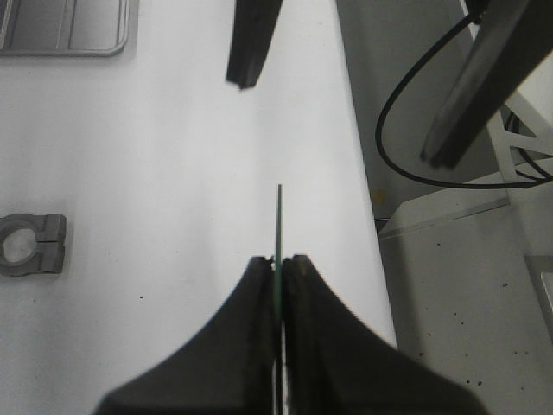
### Depth estimate for the surface at (200, 235), please. Use a full sentence.
Measured from the camera, the surface at (200, 235) is 11.5 inches away.

### distance camera the surface at (520, 396)
Use a full sentence.
The distance from the camera to the surface at (520, 396) is 20.9 inches.

### How far is the surface at (460, 122) from where the picture was taken? Use a full sentence.
The surface at (460, 122) appears at a camera distance of 4.6 inches.

### What distance is the surface at (99, 69) from the camera at? Use a full sentence.
From where the picture was taken, the surface at (99, 69) is about 12.9 inches away.

### Let me know whether the surface at (140, 315) is farther from the camera than 18 inches. Yes or no?
no

### Please identify which of the surface at (130, 328) and the surface at (331, 187) is nearest the camera. Use a full sentence.
Between the surface at (130, 328) and the surface at (331, 187), the one more in the foreground is the surface at (130, 328).

### Determine the distance from the surface at (200, 235) to the surface at (99, 69). Use a full sentence.
A string stretched from the surface at (200, 235) to the surface at (99, 69) would measure 6.0 inches.

